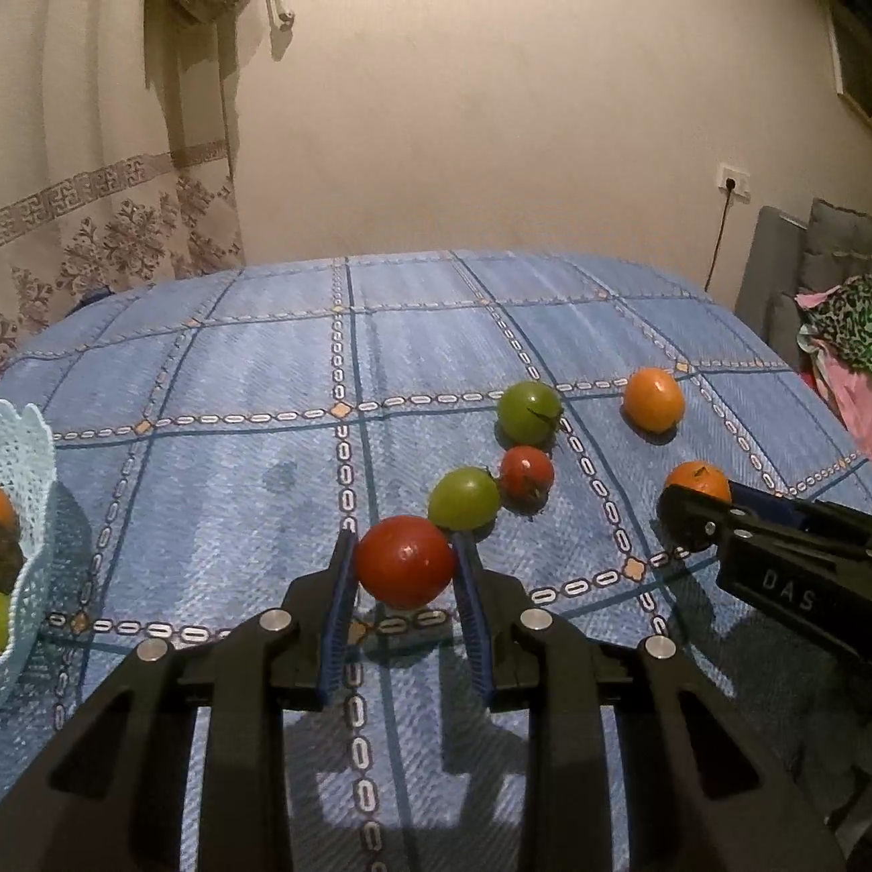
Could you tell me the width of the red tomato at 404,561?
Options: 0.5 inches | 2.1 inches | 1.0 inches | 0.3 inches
1.0 inches
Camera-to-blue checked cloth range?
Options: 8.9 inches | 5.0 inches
8.9 inches
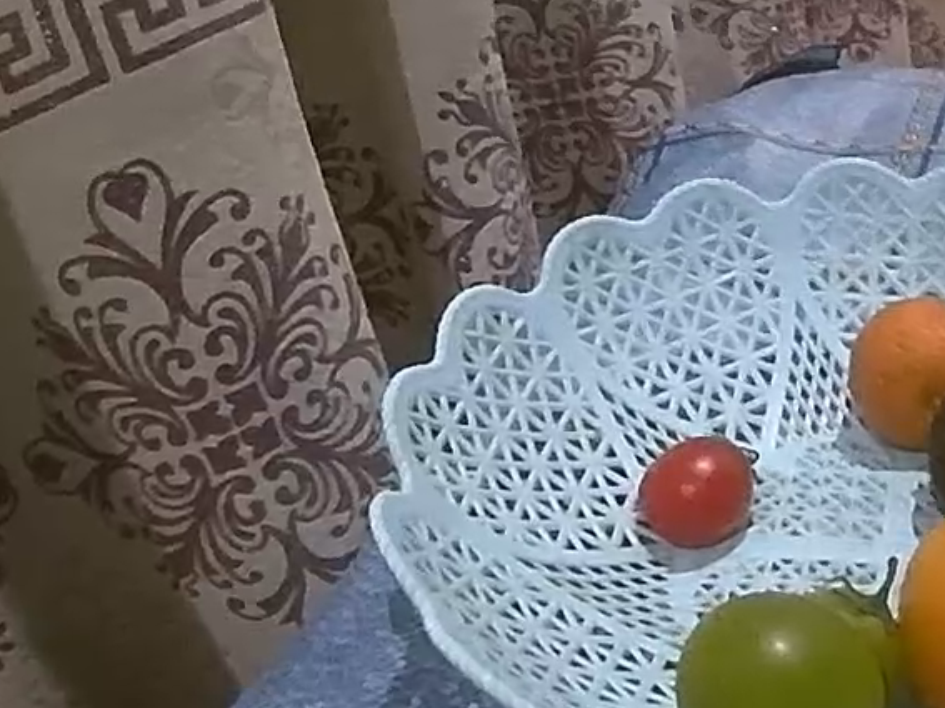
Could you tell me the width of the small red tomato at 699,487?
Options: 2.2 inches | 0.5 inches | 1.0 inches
1.0 inches
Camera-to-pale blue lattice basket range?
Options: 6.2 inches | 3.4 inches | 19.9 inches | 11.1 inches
11.1 inches
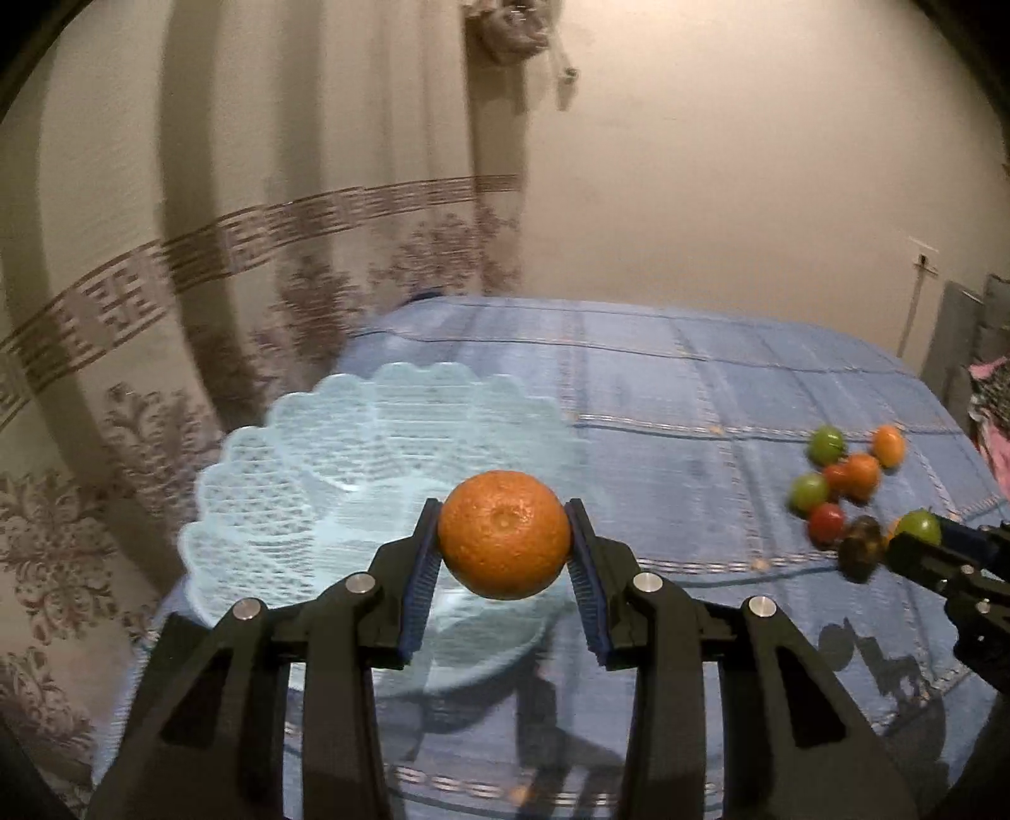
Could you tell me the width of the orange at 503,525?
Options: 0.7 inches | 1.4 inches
1.4 inches
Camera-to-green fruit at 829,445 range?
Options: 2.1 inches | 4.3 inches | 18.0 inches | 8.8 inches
8.8 inches
